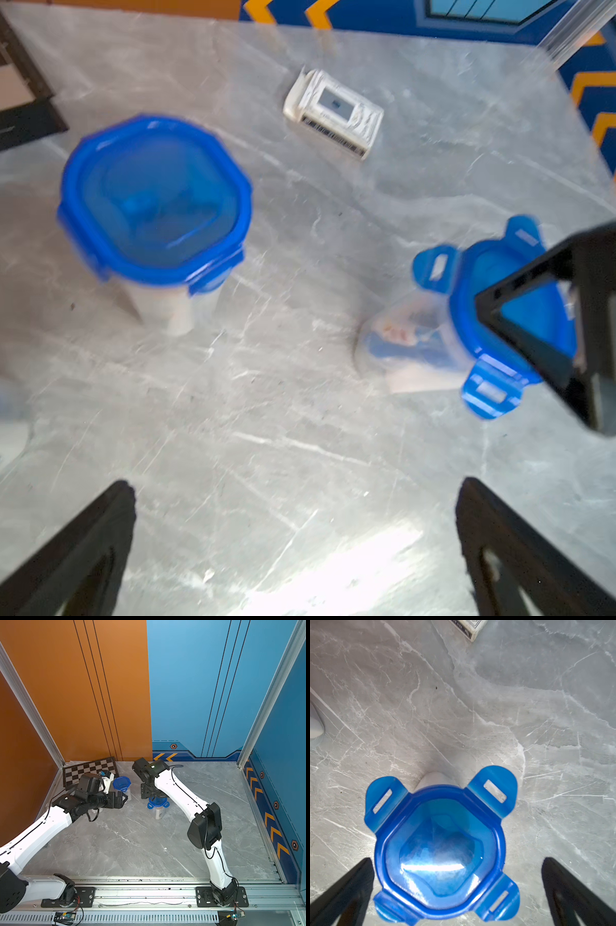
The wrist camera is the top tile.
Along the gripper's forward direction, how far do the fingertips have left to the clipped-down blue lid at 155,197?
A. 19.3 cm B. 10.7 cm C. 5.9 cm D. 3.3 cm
B.
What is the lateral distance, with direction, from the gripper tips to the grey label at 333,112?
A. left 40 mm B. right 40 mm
B.
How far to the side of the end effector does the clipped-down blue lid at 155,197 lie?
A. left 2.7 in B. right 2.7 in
A.
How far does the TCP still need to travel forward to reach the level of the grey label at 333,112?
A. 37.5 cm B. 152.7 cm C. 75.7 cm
A.
